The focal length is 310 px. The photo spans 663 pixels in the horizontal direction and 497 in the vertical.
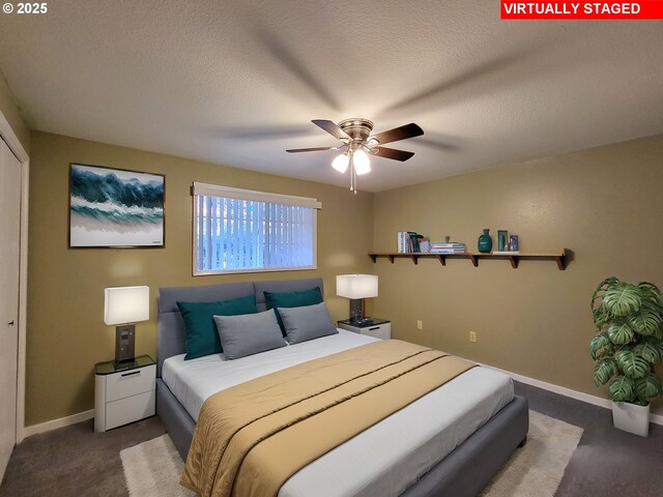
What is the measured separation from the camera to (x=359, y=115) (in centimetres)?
229

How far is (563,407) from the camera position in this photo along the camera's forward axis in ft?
9.75

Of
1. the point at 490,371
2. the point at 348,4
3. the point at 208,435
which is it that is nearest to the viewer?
the point at 348,4

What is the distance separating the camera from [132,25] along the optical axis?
55.6 inches

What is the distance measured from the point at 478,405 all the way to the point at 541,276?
6.82 ft

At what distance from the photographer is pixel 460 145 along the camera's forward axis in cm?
297

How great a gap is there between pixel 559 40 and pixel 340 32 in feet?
3.52

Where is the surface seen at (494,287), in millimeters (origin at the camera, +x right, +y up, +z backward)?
(1981, -472, -3771)

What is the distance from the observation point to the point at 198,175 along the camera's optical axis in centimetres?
343

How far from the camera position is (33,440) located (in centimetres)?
246

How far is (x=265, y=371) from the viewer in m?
2.43

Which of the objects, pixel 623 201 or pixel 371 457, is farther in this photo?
pixel 623 201

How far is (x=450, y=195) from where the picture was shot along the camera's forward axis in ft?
13.8

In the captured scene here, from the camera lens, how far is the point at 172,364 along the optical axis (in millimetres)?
2705

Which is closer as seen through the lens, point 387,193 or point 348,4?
point 348,4

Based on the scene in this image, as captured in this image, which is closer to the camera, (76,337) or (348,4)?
(348,4)

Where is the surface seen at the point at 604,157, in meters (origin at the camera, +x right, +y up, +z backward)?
(2.62, 0.87, -2.98)

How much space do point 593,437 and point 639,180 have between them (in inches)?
88.9

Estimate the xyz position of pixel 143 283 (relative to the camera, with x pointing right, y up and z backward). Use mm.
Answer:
(-1866, -344, -3082)

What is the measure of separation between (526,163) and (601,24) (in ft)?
7.56

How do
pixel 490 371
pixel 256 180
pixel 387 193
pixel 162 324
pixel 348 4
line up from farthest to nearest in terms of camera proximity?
pixel 387 193 > pixel 256 180 > pixel 162 324 > pixel 490 371 > pixel 348 4

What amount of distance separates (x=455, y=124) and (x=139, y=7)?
2155mm

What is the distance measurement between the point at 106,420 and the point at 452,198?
172 inches
